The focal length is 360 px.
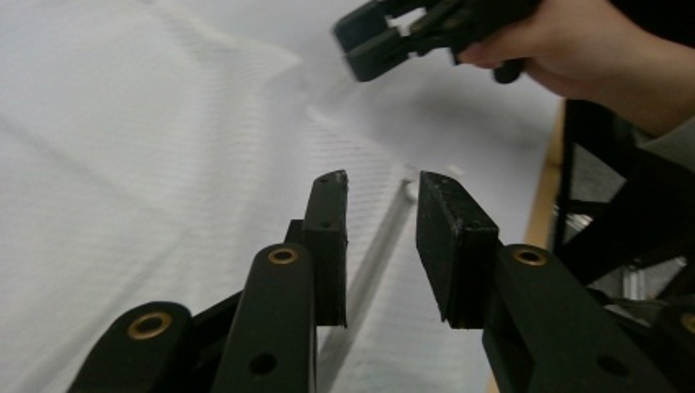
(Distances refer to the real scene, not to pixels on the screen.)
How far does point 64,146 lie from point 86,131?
14 mm

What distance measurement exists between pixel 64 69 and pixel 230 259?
168 millimetres

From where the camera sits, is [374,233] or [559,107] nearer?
[374,233]

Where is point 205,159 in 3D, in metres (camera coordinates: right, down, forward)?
(-0.091, -0.024, 0.227)

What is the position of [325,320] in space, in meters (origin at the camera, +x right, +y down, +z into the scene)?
(-0.005, 0.029, 0.083)

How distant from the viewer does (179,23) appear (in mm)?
279

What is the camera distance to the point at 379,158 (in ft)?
0.89

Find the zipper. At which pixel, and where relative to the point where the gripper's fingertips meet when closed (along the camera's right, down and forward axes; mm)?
(377, 246), offset (10, 31, 122)

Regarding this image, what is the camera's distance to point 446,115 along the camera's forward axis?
32.1cm

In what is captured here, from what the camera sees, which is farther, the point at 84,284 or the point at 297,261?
the point at 84,284

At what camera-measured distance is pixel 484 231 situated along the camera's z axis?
0.254ft

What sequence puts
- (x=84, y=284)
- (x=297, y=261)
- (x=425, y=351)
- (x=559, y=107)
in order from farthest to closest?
(x=559, y=107) → (x=425, y=351) → (x=84, y=284) → (x=297, y=261)

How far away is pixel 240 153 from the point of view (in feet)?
0.78

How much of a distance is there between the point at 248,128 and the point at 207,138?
0.03 m

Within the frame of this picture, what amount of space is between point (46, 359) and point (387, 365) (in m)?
0.16

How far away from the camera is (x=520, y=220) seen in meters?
0.29

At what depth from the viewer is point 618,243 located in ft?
1.18

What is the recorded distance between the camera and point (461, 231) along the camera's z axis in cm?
7.8
